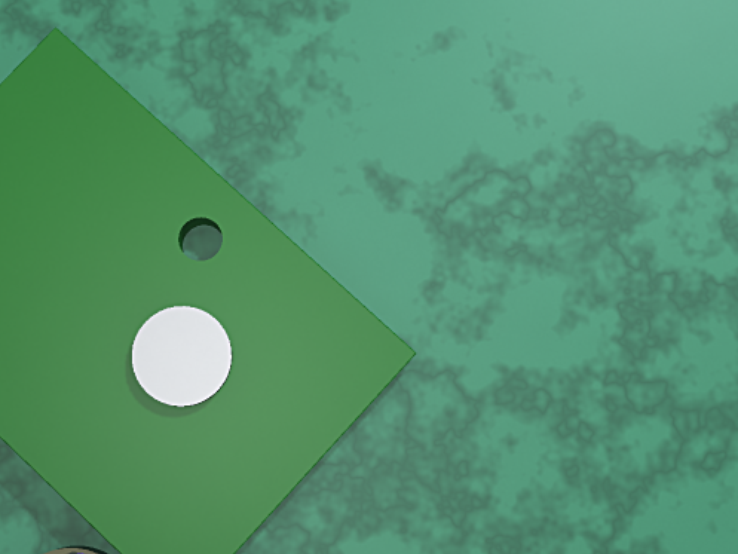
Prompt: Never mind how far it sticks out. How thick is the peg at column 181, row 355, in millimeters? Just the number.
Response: 37

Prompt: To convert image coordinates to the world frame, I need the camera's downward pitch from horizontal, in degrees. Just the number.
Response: 82

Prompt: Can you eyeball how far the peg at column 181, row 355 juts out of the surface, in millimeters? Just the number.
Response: 6

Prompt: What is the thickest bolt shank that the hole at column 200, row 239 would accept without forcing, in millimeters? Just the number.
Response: 17

